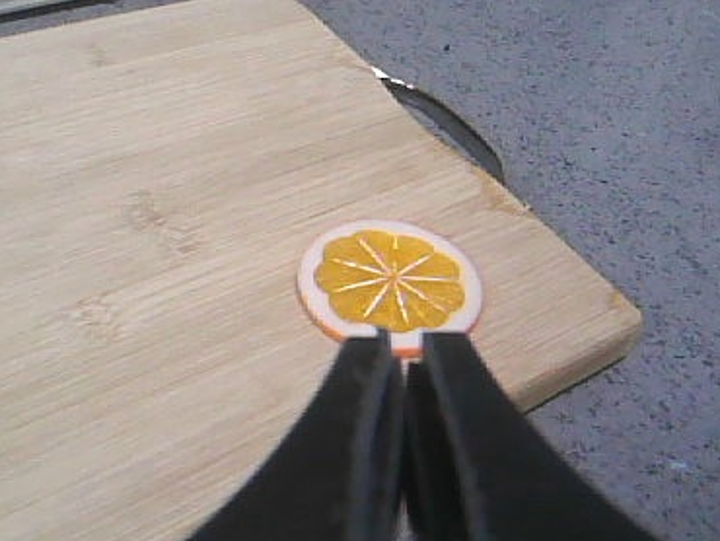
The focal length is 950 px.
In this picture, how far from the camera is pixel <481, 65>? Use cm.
around 43.5 centimetres
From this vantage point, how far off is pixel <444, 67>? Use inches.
around 17.0 inches
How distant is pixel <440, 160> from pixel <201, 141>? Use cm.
around 8.9 centimetres
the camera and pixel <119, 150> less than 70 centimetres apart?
yes
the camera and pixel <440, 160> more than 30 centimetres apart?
yes
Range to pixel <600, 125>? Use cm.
around 40.9 centimetres
